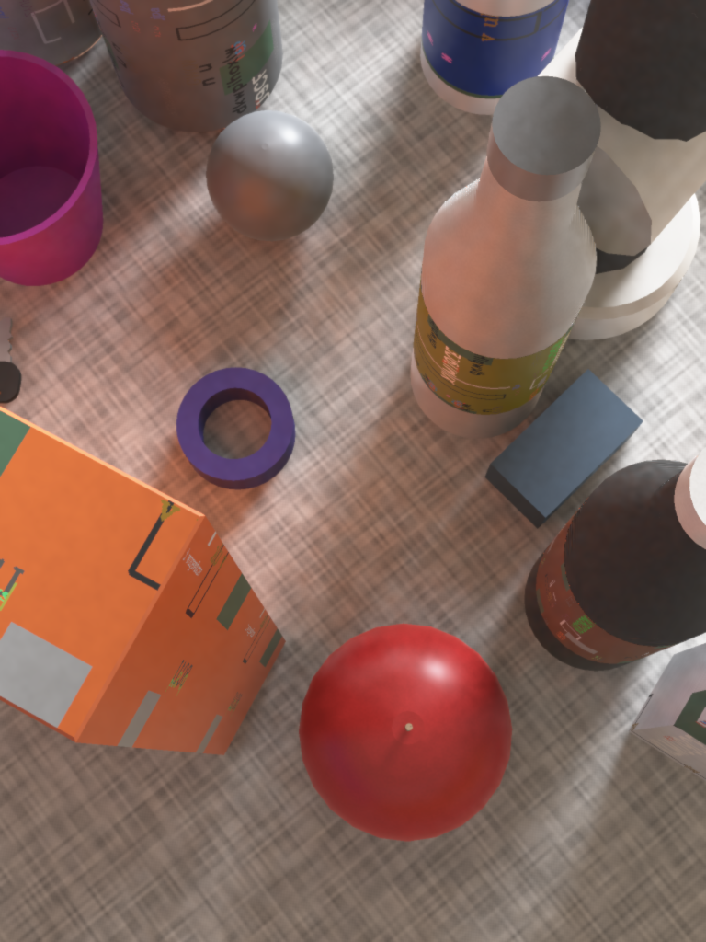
Question: What's the camera's distance to the block at pixel [563, 448]?
A) 45.0 inches B) 21.4 inches C) 10.2 inches D) 94.4 inches
Answer: B

Question: What's the camera's distance to the bottle at pixel [507, 265]?
A) 5.6 inches B) 16.1 inches C) 9.5 inches
Answer: B

Question: What's the camera's distance to the ball at pixel [269, 176]?
A) 31.2 inches B) 45.5 inches C) 21.4 inches
Answer: C

Question: What's the camera's distance to the surface at [16, 380]?
A) 38.4 inches B) 13.4 inches C) 65.0 inches D) 22.7 inches
Answer: D

Question: What's the camera's distance to the surface at [27, 568]?
A) 10.8 inches B) 20.5 inches
Answer: A

